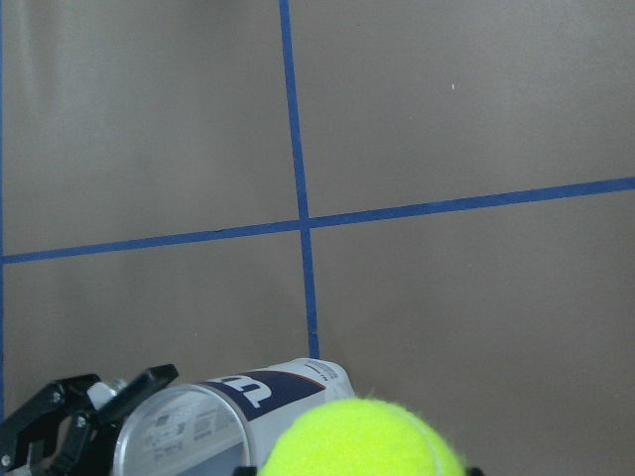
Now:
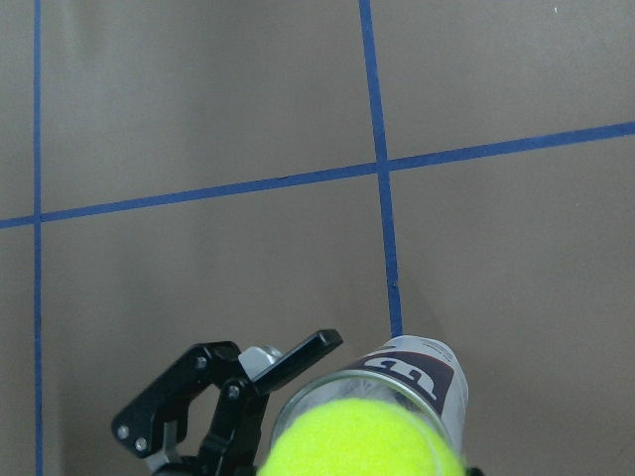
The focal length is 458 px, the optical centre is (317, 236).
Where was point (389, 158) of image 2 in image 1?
[310, 216]
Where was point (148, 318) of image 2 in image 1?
[97, 357]
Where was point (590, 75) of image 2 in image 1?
[482, 148]
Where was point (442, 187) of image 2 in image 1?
[354, 245]
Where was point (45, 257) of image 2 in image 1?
[5, 297]
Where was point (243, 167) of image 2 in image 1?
[182, 219]
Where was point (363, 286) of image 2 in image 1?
[286, 333]
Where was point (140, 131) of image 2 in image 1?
[91, 182]
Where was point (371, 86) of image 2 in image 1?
[295, 150]
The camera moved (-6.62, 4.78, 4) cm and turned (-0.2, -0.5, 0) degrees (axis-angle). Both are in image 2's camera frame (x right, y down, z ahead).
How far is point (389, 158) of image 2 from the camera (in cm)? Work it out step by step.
In image 1: (310, 216)
Lens distortion: small
With the camera's turn undone = (310, 216) rotated by (0.2, 0.5, 0) degrees = (314, 214)
Disparity in x = 314 - 389 = -75 px
Pixels from centre = 314 - 317 = -3 px
Depth = (focal length * move right - pixels from centre * move ahead) / disparity = (458 * (-6.62) - (-3) * 4) / (-75) = (-3031.96 - (-12)) / (-75) = -3019.96 / (-75) = 40.3 cm
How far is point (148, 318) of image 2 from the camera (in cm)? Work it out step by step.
In image 1: (97, 357)
Lens distortion: small
With the camera's turn undone = (97, 357) rotated by (0.2, 0.5, 0) degrees = (102, 355)
Disparity in x = 102 - 148 = -46 px
Pixels from centre = 102 - 317 = -215 px
Depth = (focal length * move right - pixels from centre * move ahead) / disparity = (458 * (-6.62) - (-215) * 4) / (-46) = (-3031.96 - (-860)) / (-46) = -2171.96 / (-46) = 47.2 cm
